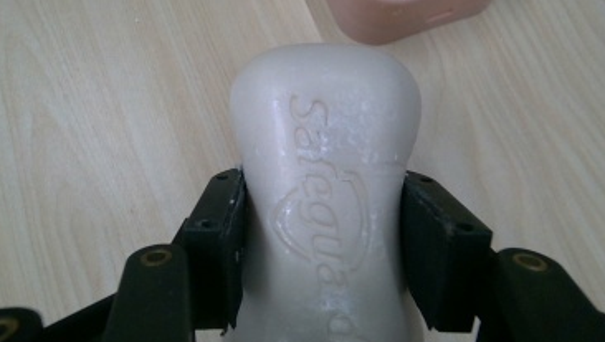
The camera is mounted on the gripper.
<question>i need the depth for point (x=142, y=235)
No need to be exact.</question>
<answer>Approximately 6 inches</answer>
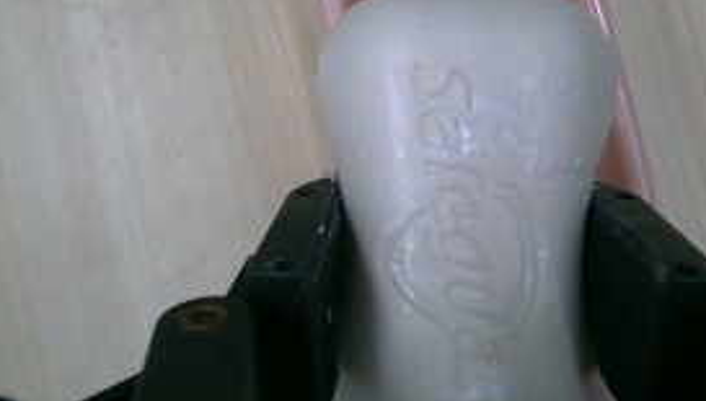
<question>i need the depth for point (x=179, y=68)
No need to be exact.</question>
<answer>Approximately 8 inches</answer>
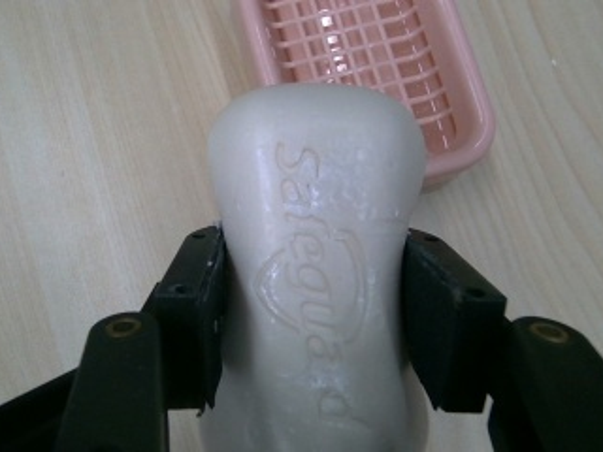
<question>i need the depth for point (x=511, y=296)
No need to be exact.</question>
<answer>Approximately 8 inches</answer>
